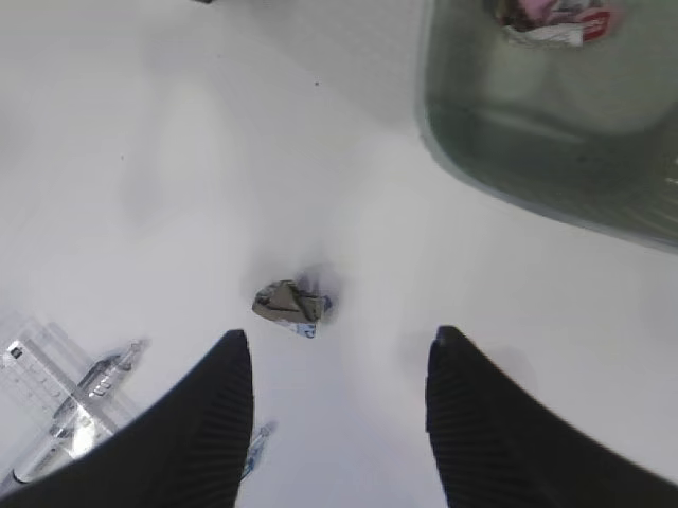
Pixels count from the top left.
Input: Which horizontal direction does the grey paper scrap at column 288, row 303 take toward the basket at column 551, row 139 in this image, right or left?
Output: right
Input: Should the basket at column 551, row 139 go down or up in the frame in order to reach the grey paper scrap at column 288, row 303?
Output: down
